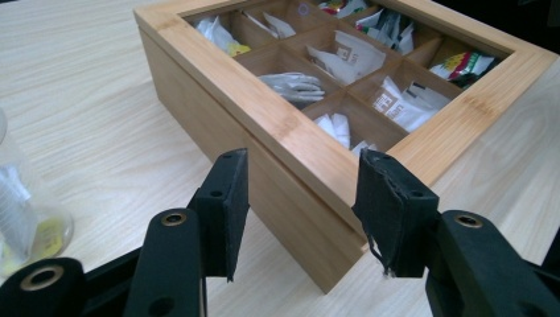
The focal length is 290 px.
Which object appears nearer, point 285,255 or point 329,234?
point 329,234

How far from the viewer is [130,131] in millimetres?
251

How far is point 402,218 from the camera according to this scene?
7.1 centimetres

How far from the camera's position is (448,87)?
8.16 inches

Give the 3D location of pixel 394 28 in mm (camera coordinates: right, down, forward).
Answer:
(99, -113, 248)

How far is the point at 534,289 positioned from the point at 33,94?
1.192ft

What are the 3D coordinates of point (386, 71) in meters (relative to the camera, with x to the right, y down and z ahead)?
(0.081, -0.066, 0.219)

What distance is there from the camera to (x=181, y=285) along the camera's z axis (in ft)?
0.169

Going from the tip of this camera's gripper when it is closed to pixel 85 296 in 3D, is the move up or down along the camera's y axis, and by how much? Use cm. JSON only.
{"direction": "down", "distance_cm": 2.1}

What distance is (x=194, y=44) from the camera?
0.618 feet

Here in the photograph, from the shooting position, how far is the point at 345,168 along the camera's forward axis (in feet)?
0.424

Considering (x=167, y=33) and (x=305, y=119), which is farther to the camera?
(x=167, y=33)

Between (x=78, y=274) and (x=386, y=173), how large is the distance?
0.250ft

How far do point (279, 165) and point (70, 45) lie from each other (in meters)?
0.322

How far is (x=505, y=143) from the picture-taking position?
0.940ft

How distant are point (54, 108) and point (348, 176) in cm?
27.6

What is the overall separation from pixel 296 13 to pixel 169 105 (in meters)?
0.152

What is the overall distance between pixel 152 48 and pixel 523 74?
10.54 inches

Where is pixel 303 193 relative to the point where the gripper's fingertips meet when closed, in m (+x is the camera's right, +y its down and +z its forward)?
(0.002, 0.010, 0.029)

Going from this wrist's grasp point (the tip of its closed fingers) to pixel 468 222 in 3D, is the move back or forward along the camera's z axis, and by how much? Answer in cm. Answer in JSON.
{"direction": "back", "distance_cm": 4.5}

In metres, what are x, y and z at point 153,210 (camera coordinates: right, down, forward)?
(-0.091, 0.038, 0.206)

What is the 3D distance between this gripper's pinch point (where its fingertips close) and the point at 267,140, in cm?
3.8

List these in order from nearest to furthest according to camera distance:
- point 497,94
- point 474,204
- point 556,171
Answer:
point 497,94 → point 474,204 → point 556,171

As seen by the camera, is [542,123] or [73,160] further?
[542,123]

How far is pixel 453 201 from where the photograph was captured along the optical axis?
23.6 centimetres

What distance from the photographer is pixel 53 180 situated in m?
0.215

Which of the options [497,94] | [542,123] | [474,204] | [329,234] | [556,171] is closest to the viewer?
[329,234]
